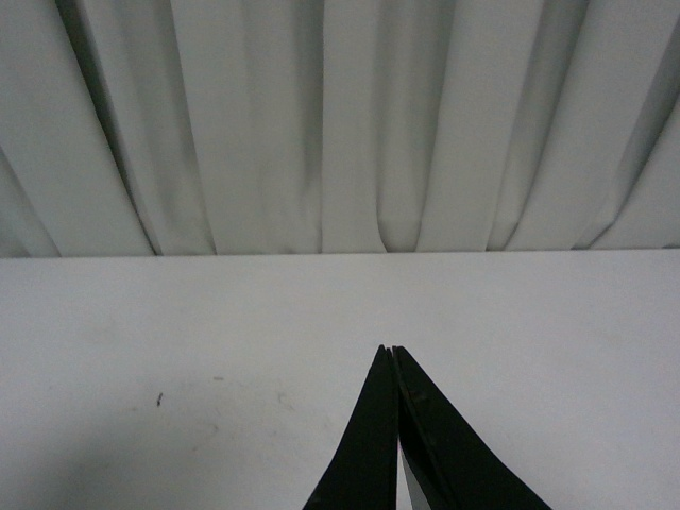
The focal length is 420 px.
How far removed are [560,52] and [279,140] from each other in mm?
299

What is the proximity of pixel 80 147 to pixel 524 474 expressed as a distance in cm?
54.2

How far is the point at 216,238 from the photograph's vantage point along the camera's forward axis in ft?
1.833

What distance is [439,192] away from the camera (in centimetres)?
50.6

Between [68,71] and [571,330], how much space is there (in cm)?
58.9

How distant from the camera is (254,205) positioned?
20.59 inches

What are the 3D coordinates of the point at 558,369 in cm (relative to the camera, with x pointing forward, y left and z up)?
(42.1, -21.9, -10.9)

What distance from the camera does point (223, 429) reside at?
1.202 feet

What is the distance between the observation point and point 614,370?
42.0 cm

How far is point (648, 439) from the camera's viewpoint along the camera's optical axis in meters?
0.358

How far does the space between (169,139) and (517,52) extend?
374 millimetres

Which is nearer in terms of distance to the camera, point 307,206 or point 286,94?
point 286,94

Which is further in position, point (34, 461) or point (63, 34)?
point (63, 34)

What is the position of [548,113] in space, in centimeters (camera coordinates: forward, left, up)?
(45.5, -22.6, 15.9)

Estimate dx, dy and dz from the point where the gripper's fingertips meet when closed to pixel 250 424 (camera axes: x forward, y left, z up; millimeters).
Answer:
(271, 87, -122)

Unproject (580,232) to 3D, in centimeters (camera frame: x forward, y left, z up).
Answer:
(55.1, -31.5, 3.7)

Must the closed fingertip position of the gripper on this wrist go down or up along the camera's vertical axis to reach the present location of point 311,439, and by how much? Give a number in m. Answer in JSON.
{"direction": "down", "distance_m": 0.130}

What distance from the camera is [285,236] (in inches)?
22.06

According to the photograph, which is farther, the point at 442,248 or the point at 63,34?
the point at 442,248

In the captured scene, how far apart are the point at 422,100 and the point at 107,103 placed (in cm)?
33.8

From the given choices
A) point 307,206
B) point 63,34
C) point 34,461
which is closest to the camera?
point 34,461

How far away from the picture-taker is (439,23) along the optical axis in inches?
15.92

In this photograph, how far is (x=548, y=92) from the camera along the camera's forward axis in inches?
17.37

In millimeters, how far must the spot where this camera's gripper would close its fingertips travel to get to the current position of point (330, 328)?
374

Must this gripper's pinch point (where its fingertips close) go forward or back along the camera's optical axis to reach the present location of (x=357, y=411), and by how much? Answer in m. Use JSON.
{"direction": "back", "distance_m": 0.025}

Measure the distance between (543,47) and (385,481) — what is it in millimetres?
470

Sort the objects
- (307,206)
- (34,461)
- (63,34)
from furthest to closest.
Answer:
(307,206)
(63,34)
(34,461)
